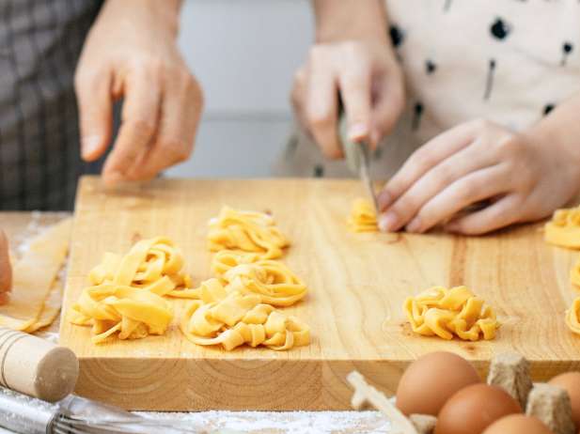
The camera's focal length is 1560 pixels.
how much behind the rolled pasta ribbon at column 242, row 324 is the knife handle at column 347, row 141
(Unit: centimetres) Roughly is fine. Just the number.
22
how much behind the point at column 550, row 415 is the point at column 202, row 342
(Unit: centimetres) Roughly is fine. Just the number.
15
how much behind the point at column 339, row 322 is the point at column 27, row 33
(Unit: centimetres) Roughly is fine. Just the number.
28
